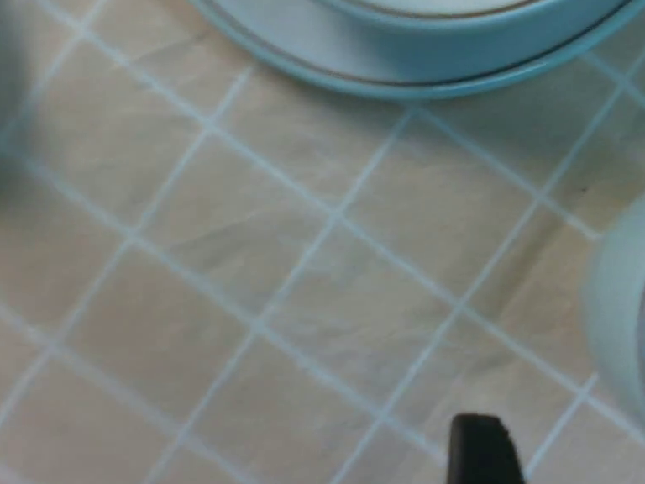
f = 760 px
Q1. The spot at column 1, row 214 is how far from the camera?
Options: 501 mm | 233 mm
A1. 233 mm

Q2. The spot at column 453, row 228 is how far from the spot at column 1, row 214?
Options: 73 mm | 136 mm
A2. 136 mm

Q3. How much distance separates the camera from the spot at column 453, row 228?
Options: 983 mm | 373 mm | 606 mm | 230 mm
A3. 230 mm

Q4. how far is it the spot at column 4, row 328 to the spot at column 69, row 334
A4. 19 mm

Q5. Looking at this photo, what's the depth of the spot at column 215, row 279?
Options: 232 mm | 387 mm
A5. 232 mm

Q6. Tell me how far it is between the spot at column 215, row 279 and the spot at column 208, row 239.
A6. 12 mm

